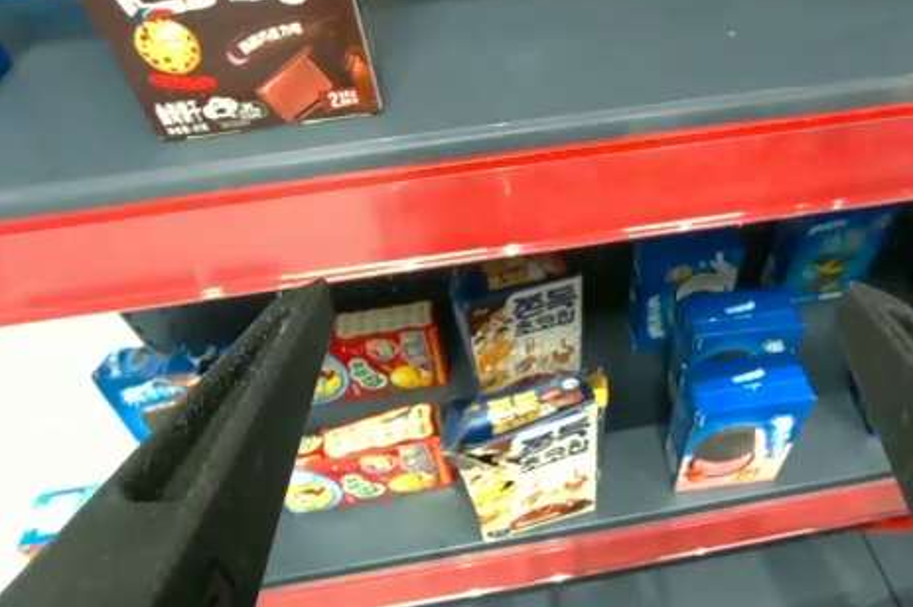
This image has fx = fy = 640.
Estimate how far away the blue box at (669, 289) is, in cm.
59.7
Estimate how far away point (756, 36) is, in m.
0.280
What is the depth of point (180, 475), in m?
0.085
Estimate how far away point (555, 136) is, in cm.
23.9
